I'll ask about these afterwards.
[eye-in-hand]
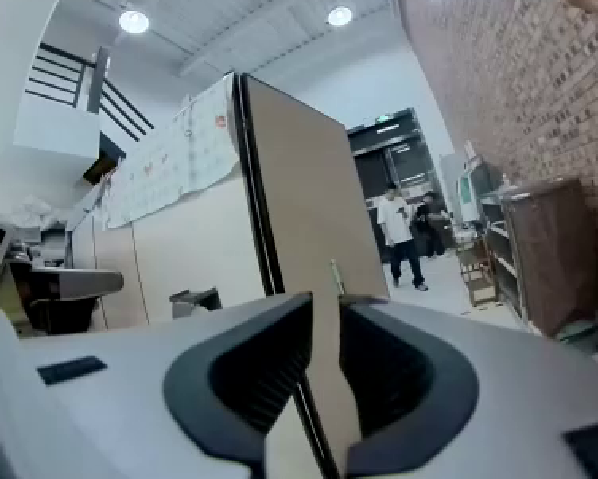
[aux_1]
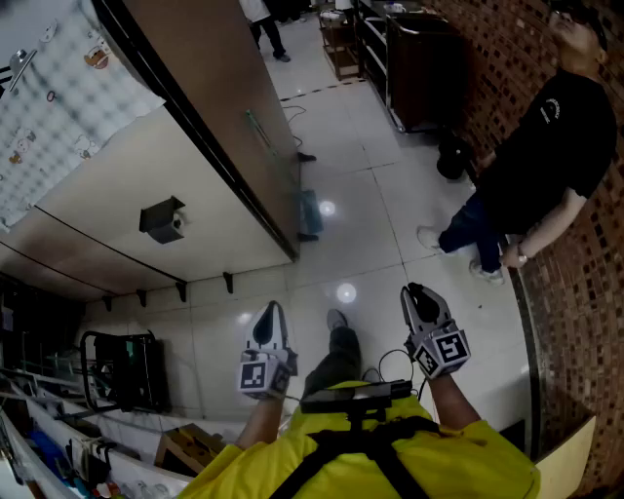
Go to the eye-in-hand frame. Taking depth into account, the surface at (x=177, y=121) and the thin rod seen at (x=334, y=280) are 0.97 metres apart.
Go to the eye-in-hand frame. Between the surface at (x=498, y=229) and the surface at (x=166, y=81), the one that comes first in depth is the surface at (x=498, y=229).
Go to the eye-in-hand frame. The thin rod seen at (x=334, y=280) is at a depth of 1.03 metres.
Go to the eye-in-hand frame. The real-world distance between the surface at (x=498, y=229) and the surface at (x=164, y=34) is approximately 6.90 metres.
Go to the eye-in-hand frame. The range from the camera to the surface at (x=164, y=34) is 3.82 metres.
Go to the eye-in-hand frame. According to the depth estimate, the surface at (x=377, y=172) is 5.10 metres from the camera.
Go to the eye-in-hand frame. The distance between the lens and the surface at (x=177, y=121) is 0.92 metres.
